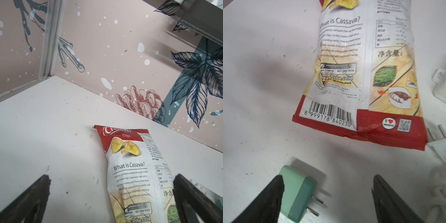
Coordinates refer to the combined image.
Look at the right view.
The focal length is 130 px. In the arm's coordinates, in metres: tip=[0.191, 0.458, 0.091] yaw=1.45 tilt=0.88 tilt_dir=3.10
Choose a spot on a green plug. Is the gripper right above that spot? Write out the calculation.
Green plug: pixel (299, 194)
Spot straight below the gripper: (332, 175)
Offset right in the picture ~ -0.035 m
Offset up in the picture ~ -0.017 m
Picture right, in the arm's axes = (cos(yaw), sin(yaw)) = (cos(1.45), sin(1.45)) = (0.121, 0.993)
Picture up, in the arm's axes = (-sin(yaw), cos(yaw)) = (-0.993, 0.121)
Move = offset right * picture right + offset up * picture up = -0.035 * (0.121, 0.993) + (-0.017) * (-0.993, 0.121) = (0.013, -0.037) m
Goal = tip + move = (0.191, 0.458) + (0.013, -0.037) = (0.204, 0.421) m
Length of the move = sqrt(0.013**2 + (-0.037)**2) = 0.039 m
Lined up (within 0.02 m)? 0.039 >= 0.02, so no
